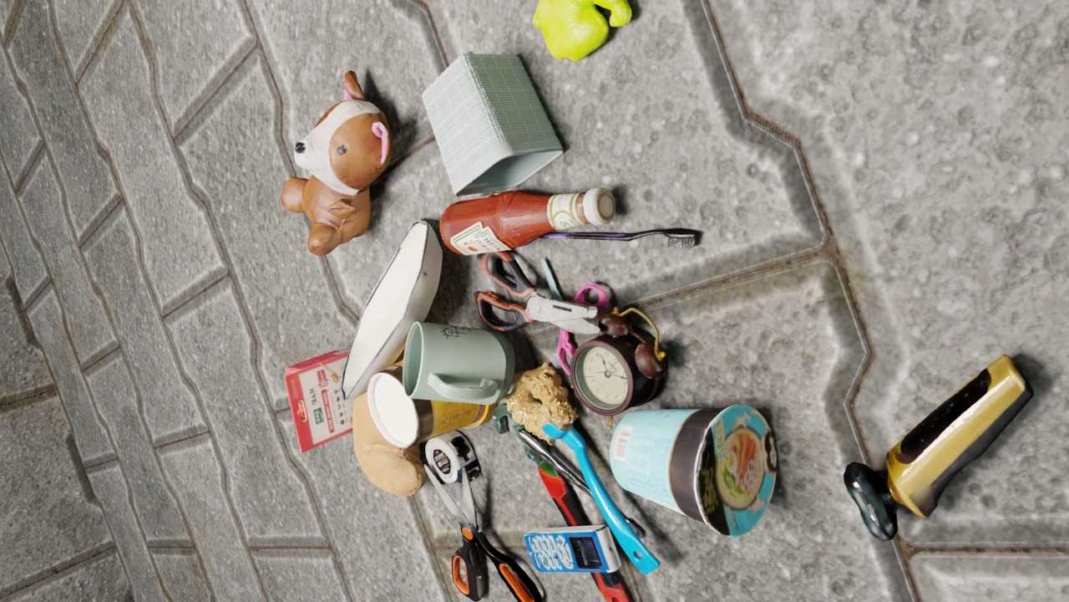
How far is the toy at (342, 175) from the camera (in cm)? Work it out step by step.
Opposite edges: (361, 87), (310, 252)
True size: about 20.7 cm
Size in pixels = sqrt((361 - 310)^2 + (252 - 87)^2) = 173 px
Focal length: about 770 px
Distance = focal length * true size / size in pixels = 770 * 20.7 / 173 = 92.1 cm
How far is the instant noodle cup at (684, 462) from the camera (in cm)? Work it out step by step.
Opposite edges: (609, 461), (778, 462)
True size: about 15.2 cm
Size in pixels = sqrt((778 - 609)^2 + (462 - 461)^2) = 169 px
Distance = focal length * true size / size in pixels = 770 * 15.2 / 169 = 69.3 cm
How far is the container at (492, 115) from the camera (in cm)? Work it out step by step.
Opposite edges: (470, 52), (514, 188)
True size: about 14.0 cm
Size in pixels = sqrt((514 - 470)^2 + (188 - 52)^2) = 143 px
Distance = focal length * true size / size in pixels = 770 * 14.0 / 143 = 75.4 cm
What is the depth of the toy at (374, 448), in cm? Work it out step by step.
Opposite edges: (352, 408), (425, 482)
True size: about 13.8 cm
Size in pixels = sqrt((425 - 352)^2 + (482 - 408)^2) = 104 px
Distance = focal length * true size / size in pixels = 770 * 13.8 / 104 = 102.2 cm
